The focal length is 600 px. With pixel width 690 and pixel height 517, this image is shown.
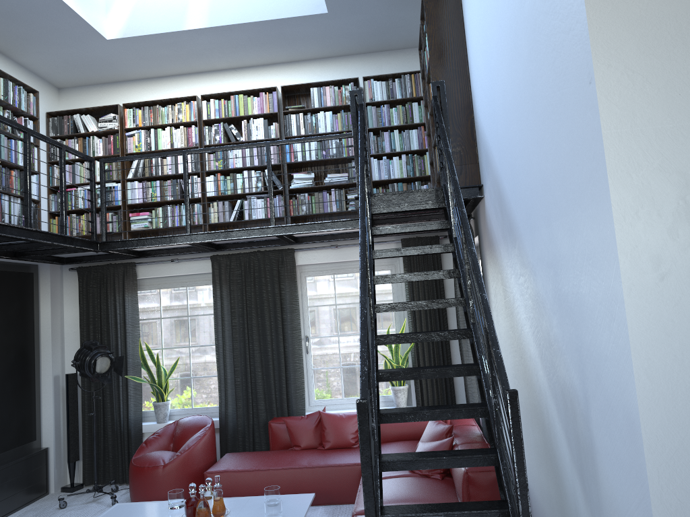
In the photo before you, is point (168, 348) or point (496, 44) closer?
point (496, 44)

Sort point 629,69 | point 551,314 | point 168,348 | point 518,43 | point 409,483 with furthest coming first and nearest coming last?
point 168,348, point 409,483, point 518,43, point 551,314, point 629,69

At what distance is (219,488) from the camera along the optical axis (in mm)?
4415

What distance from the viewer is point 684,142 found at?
1.81m

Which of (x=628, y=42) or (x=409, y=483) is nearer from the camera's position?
(x=628, y=42)

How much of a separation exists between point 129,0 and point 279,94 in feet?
5.82

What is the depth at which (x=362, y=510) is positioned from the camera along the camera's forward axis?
4.01 meters

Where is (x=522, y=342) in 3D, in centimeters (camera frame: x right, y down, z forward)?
(102, 62, 341)

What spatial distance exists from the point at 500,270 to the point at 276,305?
10.0 feet

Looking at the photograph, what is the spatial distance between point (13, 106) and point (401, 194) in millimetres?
3924

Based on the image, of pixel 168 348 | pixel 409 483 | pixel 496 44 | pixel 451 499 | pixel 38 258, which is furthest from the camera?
pixel 168 348

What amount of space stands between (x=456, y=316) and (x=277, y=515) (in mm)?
2668

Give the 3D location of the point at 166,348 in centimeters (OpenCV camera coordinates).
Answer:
(-201, 128, 673)

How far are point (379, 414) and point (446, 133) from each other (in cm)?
199

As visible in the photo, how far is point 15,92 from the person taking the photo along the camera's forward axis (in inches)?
228

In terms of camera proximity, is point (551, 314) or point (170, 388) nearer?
point (551, 314)

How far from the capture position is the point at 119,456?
6385 millimetres

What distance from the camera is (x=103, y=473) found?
640 centimetres

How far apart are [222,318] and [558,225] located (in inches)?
184

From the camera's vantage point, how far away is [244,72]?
22.5ft

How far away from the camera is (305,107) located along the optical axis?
21.5 ft

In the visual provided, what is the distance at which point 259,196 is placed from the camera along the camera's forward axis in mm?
6422

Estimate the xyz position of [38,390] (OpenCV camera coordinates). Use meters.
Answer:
(-3.27, 1.66, 6.37)
